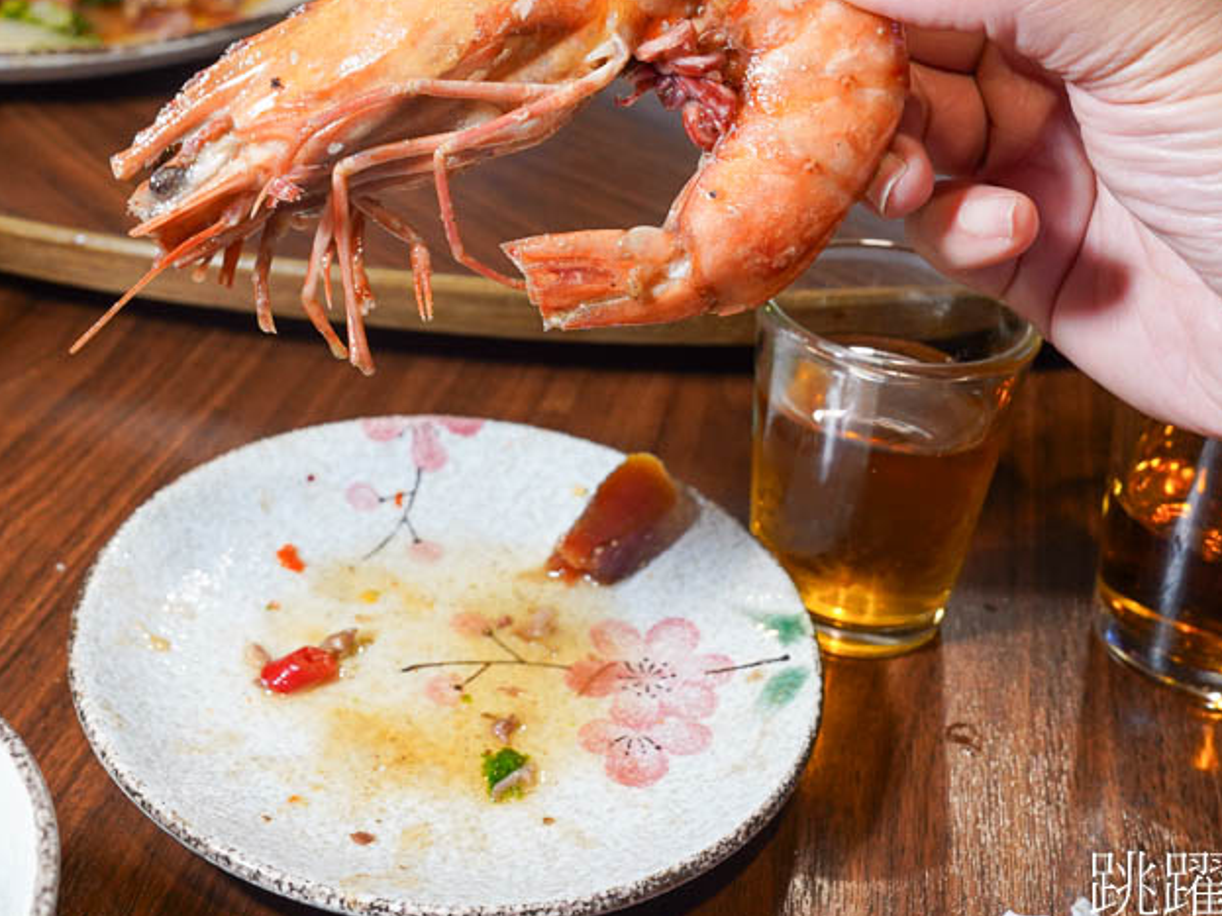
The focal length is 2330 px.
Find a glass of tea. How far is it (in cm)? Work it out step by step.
Position in the image: (877, 438)
Edge pixels: (858, 654), (897, 246)
Span in the image = sqrt((897 - 858)**2 + (654 - 246)**2) = 410 px
True span ~ 9.0 cm
Depth = focal length * true span / span in the image = 2330 * 9.0 / 410 = 51.1 cm
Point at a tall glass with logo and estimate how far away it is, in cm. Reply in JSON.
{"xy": [1221, 561], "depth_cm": 50.6}
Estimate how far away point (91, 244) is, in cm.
58.9
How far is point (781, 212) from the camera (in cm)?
47.6
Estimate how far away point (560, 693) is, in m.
0.484
